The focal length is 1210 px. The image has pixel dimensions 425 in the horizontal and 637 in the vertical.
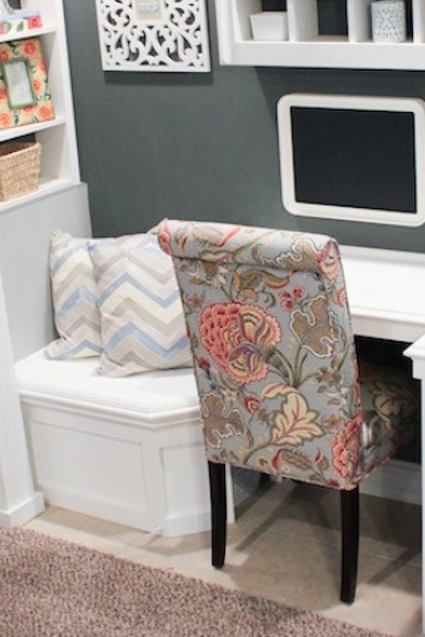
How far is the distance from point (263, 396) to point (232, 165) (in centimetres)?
102

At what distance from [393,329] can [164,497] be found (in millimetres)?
886

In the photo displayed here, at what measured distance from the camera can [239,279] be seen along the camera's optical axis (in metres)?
2.90

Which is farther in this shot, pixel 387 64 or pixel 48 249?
pixel 48 249

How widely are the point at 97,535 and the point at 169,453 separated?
0.36 metres

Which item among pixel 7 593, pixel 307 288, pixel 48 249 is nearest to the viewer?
pixel 307 288

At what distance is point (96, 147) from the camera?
13.3 ft

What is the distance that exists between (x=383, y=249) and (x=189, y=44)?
874 millimetres

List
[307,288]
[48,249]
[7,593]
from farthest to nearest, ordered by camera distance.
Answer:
[48,249]
[7,593]
[307,288]

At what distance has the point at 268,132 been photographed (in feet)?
12.2

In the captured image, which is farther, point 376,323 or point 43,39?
point 43,39

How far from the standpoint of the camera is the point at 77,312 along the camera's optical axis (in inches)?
153

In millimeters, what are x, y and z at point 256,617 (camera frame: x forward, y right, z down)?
(3168, 114, 775)

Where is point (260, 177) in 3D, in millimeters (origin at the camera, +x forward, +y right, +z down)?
(3781, 150, -440)

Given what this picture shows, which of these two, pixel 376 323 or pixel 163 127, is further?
pixel 163 127

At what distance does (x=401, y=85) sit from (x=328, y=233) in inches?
21.3

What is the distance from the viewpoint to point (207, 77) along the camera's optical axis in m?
3.76

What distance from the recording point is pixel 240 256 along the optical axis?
9.33 ft

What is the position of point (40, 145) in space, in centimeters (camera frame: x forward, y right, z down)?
(405, -58, -58)

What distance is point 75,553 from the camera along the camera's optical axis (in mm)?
3543

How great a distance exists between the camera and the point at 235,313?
2.96m

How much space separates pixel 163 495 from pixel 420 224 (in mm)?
1088

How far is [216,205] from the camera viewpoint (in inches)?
154
